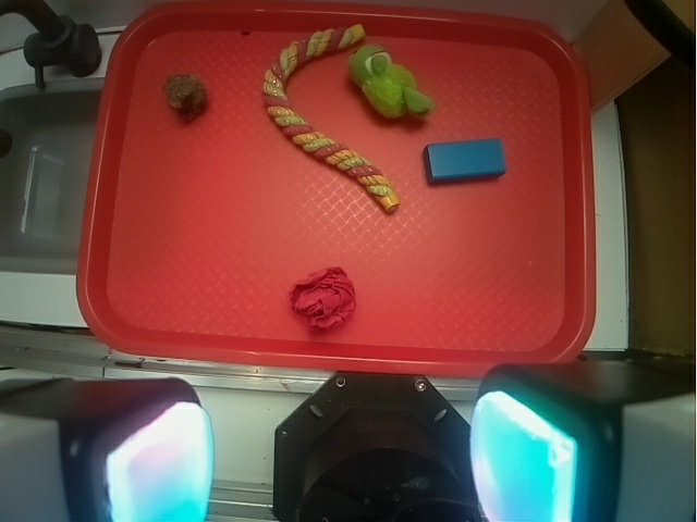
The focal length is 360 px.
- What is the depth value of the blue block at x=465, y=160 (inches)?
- 11.0in
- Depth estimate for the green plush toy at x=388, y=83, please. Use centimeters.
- 26.5cm
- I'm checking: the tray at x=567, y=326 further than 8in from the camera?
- Yep
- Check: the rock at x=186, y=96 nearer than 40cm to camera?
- Yep
